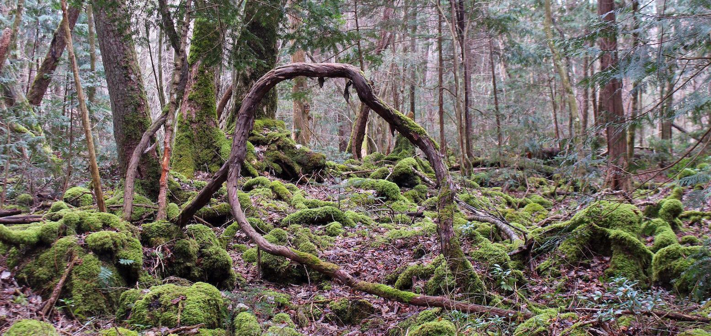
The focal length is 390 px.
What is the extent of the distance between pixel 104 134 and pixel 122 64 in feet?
22.3

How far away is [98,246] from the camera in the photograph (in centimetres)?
404

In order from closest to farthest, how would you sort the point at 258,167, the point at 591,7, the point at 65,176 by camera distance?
the point at 65,176 → the point at 258,167 → the point at 591,7

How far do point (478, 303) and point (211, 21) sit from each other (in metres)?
6.12

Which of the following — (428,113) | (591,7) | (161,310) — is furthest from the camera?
(428,113)

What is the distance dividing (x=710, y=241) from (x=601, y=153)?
5904 mm

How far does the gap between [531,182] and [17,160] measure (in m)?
13.3

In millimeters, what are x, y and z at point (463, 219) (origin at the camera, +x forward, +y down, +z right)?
(6727, 871, 1843)

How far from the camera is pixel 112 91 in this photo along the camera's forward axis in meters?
6.37

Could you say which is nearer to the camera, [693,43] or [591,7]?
[693,43]

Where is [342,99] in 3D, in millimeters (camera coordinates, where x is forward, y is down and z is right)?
(21984, -3840, -714)

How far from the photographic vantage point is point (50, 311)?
3.42m

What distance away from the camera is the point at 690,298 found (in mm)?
3799

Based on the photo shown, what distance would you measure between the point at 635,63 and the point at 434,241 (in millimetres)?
3383

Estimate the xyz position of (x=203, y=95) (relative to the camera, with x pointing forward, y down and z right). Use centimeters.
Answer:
(866, -158, -335)

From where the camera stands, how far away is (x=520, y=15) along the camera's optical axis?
1417cm

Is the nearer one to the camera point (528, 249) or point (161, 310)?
point (161, 310)

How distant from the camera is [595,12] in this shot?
1315 cm

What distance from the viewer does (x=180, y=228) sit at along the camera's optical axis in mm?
5059

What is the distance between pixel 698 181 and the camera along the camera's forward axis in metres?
4.10

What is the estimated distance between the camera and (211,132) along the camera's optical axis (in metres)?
8.77

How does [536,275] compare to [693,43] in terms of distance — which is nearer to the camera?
[693,43]

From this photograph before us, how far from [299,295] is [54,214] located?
2898mm
